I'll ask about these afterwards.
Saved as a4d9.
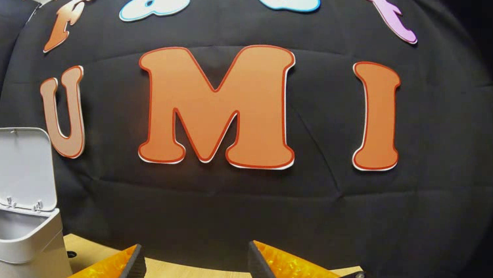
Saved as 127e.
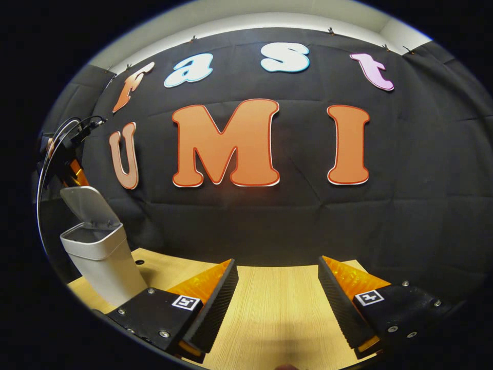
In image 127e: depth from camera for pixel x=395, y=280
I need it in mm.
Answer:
482
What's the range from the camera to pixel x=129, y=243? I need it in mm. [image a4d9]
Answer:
521
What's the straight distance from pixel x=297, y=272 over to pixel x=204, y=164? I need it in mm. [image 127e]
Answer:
589
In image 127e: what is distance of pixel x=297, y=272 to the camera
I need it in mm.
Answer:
560
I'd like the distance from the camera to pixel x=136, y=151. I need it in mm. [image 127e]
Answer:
576
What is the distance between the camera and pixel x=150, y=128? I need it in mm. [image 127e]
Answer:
559
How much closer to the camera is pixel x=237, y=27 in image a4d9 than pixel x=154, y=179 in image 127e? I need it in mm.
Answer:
104
